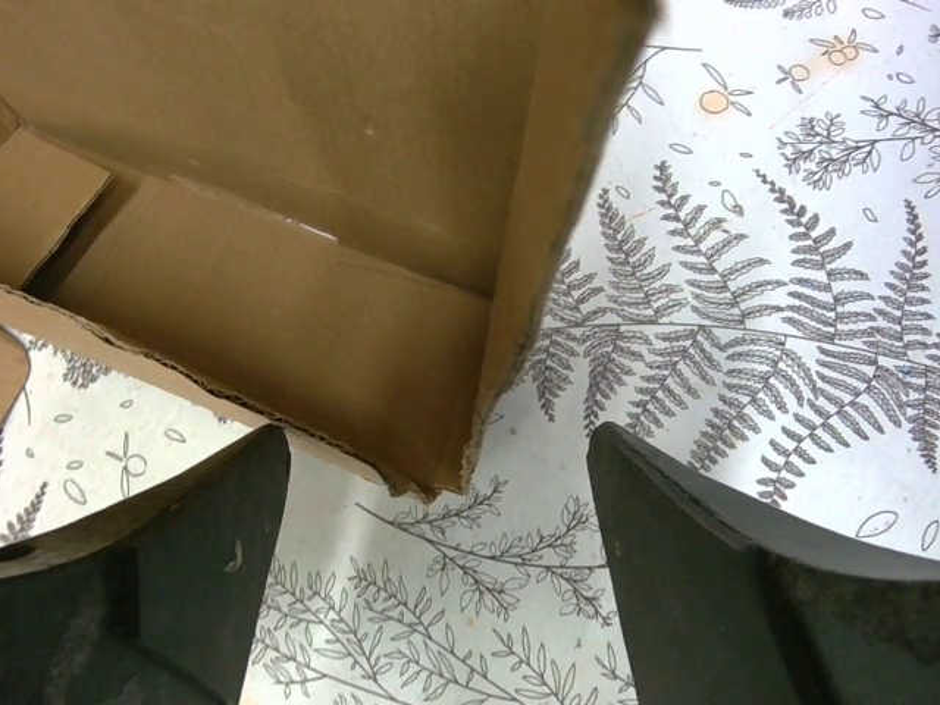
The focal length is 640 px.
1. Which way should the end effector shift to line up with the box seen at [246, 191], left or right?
left
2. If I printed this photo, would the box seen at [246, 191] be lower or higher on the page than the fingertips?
higher
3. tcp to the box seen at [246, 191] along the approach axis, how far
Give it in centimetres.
8.3 centimetres
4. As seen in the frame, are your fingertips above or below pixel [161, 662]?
above
